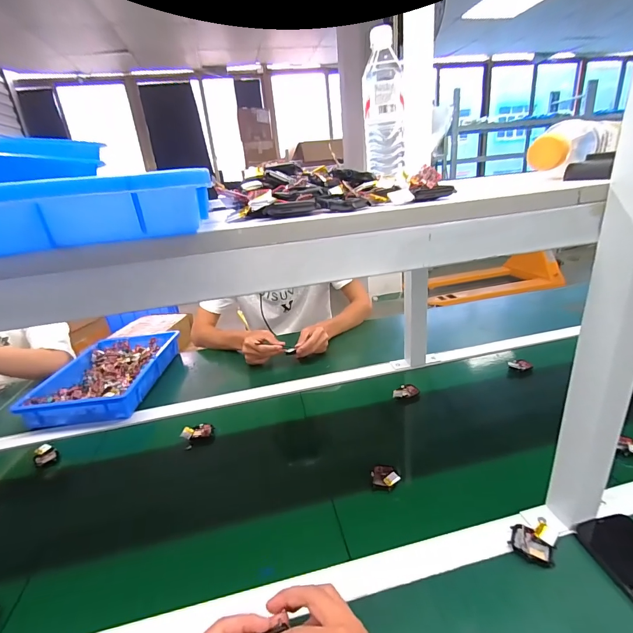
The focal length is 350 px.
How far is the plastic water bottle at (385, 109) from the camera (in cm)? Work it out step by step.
Opposite edges: (378, 25), (387, 176)
True size ≈ 23.2 cm
Size in the image = √((387 - 378)² + (176 - 25)²) = 151 px
Depth = focal length · true size / size in the image = 350 · 23.2 / 151 = 53.8 cm
